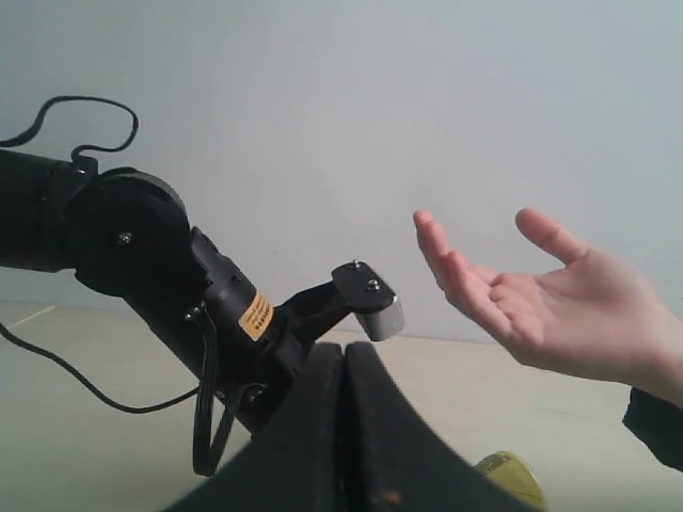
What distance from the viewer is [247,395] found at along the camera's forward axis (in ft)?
1.013

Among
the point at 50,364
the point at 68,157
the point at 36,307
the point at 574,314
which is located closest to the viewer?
the point at 574,314

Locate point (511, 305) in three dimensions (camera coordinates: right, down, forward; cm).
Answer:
(10.0, 4.1, 30.6)

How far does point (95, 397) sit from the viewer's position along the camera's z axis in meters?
0.693

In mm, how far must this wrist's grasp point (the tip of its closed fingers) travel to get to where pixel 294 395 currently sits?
31

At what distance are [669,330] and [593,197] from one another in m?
0.385

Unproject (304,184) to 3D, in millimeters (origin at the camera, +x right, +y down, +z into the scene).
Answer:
(-51, -75, 769)

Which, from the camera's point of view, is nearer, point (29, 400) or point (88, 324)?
point (29, 400)

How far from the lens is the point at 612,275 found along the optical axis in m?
0.299

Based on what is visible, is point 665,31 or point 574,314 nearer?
point 574,314

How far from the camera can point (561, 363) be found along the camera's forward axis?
283 millimetres

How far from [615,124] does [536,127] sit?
0.082m

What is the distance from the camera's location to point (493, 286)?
0.324 metres

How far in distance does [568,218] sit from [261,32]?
468 millimetres

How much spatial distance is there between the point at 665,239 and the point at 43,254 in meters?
0.624

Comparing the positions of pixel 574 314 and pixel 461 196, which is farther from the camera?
pixel 461 196

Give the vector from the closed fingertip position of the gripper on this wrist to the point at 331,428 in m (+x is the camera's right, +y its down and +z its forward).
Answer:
(-0.001, -0.002, -0.038)

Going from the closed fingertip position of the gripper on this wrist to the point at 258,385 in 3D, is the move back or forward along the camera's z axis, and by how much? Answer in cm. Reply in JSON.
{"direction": "forward", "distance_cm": 18.8}

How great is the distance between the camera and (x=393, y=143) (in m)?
0.700

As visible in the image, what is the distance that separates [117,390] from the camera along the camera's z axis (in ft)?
2.325

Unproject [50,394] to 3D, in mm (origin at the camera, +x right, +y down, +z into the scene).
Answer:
(-388, 214, 714)

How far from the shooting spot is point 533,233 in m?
0.350

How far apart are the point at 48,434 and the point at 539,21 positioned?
2.420 feet

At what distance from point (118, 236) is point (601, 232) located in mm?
554

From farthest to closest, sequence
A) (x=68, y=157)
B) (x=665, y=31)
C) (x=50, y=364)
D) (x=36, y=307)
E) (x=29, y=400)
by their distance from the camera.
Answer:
(x=36, y=307) → (x=68, y=157) → (x=50, y=364) → (x=29, y=400) → (x=665, y=31)

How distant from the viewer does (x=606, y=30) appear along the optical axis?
571 millimetres

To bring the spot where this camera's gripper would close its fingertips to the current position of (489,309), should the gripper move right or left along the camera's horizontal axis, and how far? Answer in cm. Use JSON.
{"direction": "right", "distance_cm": 8.6}
